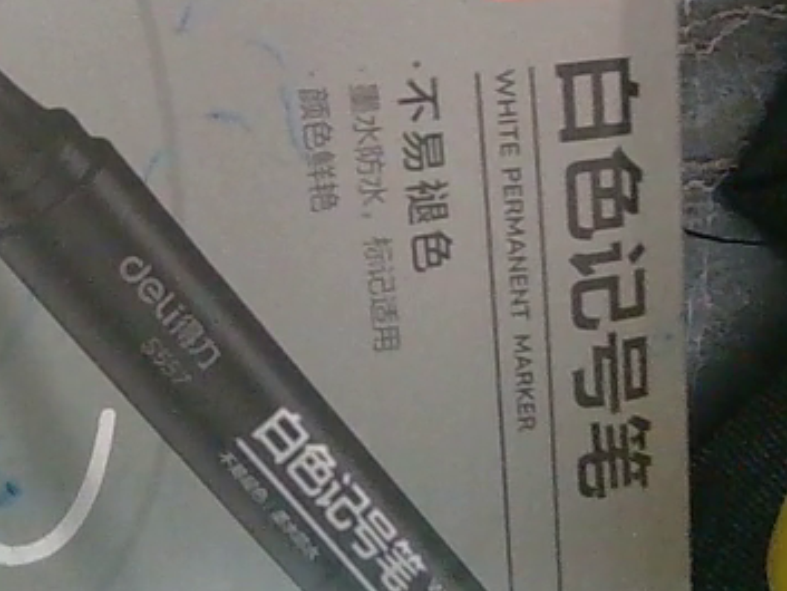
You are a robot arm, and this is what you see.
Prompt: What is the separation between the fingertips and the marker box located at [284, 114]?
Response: about 46 mm

